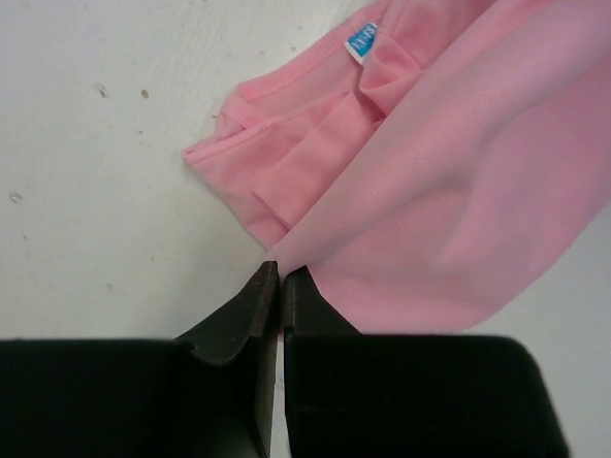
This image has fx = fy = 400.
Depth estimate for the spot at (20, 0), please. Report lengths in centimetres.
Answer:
Its depth is about 23.7 cm.
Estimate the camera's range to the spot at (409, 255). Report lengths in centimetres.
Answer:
21.3 cm from the camera.
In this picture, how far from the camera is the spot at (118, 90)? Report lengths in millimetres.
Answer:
245 mm, roughly.
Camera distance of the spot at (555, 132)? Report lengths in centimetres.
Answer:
Around 21.6 cm.
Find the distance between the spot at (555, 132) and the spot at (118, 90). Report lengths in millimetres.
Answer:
256 mm
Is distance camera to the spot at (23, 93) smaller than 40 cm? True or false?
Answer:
True
